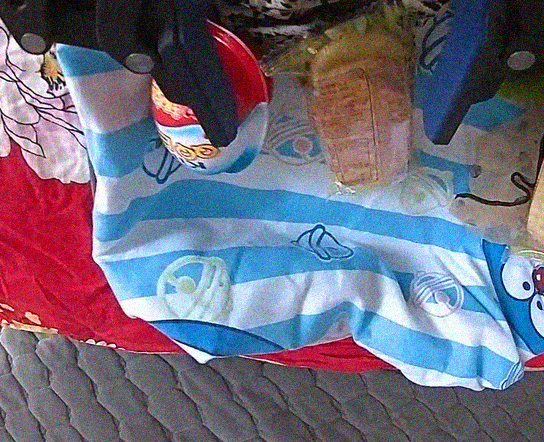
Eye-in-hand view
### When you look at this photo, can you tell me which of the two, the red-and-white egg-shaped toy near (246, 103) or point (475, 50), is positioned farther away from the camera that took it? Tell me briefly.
The red-and-white egg-shaped toy near (246, 103) is further.

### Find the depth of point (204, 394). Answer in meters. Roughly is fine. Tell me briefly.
0.41 m, roughly.

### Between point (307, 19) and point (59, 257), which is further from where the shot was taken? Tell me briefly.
Farther: point (59, 257)

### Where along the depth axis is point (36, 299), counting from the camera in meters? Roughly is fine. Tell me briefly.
Somewhere near 0.28 m.

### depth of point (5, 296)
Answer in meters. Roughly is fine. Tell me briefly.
About 0.29 m.

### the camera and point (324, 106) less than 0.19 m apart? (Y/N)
Y

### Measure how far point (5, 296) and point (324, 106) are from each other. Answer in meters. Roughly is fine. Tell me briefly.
approx 0.33 m

